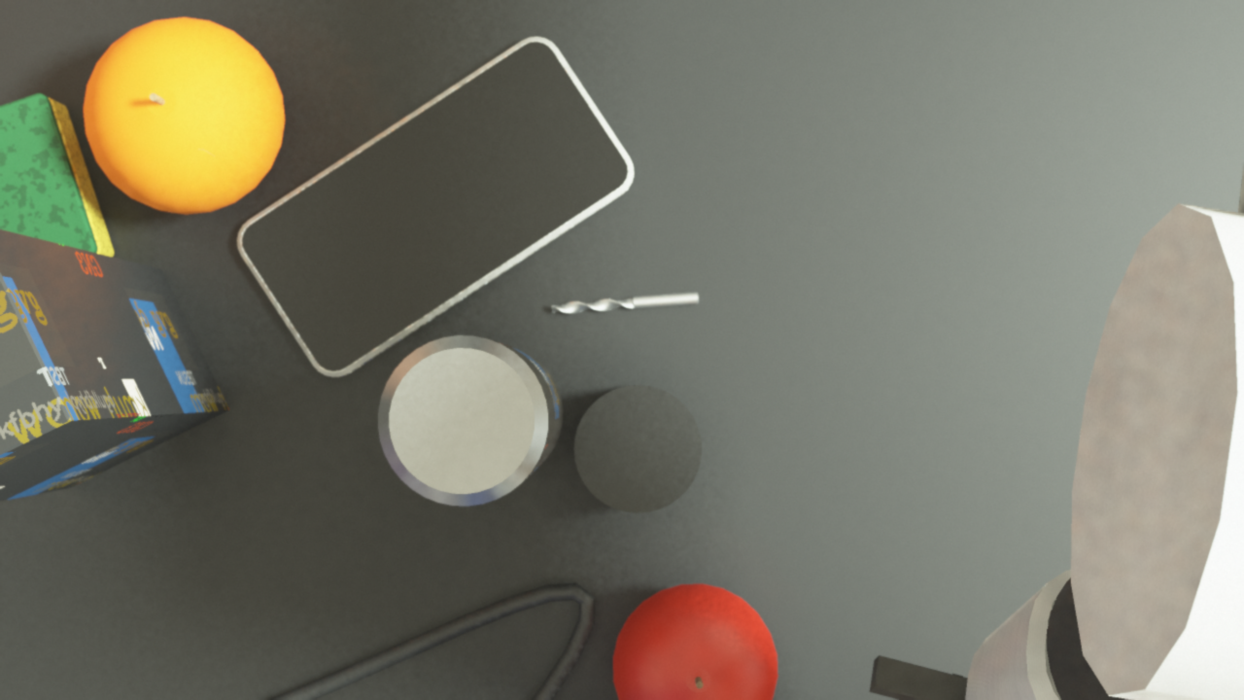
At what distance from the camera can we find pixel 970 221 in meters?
0.663

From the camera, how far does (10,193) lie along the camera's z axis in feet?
2.090

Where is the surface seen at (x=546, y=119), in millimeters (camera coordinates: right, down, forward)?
(-29, -88, 655)

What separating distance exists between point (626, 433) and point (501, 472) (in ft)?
0.328

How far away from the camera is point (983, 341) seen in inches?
26.05

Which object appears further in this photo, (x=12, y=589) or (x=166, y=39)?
(x=12, y=589)

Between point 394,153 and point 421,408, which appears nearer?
point 421,408

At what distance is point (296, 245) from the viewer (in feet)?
2.148

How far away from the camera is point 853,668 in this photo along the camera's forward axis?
659mm

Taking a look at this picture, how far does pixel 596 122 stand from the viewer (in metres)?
0.655

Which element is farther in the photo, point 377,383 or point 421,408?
point 377,383

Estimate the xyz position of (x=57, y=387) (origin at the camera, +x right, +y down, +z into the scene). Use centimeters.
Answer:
(-15.6, 1.0, 47.4)

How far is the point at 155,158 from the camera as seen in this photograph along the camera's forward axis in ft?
1.975

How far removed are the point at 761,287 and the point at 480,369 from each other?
0.169 meters

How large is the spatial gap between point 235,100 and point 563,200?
128 mm

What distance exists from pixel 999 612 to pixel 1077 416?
3.19 inches

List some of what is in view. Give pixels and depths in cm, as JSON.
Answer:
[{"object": "can", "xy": [468, 419], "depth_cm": 52.7}, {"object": "phone", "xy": [435, 207], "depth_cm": 65.5}]

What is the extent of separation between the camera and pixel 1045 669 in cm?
44.5
